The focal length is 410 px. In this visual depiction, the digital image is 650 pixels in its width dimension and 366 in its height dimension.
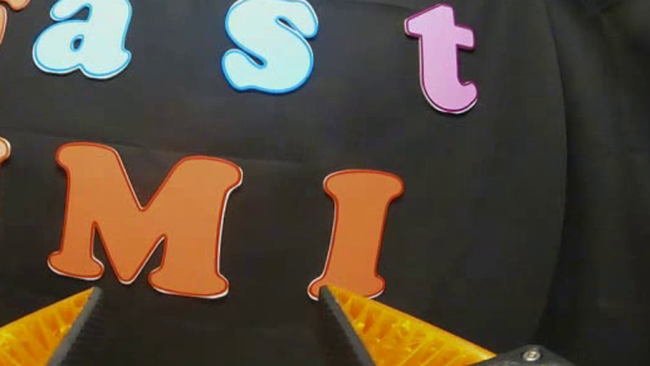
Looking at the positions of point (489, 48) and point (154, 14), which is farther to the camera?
point (489, 48)

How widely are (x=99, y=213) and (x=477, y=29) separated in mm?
859

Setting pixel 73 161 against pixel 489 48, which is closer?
pixel 73 161

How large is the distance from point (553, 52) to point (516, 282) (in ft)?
1.840

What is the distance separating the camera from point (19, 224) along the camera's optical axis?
66.2 centimetres

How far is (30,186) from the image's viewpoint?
657 mm

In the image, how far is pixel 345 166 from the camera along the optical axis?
0.735 metres

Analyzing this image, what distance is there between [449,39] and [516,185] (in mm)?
360

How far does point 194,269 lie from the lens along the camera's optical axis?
27.85 inches

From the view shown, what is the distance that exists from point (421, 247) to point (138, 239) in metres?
0.523

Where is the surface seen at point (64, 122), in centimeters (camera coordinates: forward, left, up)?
(65.7, 48.5, 12.0)

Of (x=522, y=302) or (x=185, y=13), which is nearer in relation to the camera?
(x=185, y=13)

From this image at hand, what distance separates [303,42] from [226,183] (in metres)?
0.324

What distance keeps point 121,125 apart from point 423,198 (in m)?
0.578

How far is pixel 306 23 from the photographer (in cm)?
71.2

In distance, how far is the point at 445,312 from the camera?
0.796m

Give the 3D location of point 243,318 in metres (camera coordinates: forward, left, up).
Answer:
(0.737, 0.138, -0.299)

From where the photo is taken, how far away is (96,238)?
0.681 m

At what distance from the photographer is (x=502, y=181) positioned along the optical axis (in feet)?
2.589

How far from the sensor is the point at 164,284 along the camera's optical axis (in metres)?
0.701

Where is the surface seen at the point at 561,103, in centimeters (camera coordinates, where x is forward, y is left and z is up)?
(79.2, -53.7, 16.7)
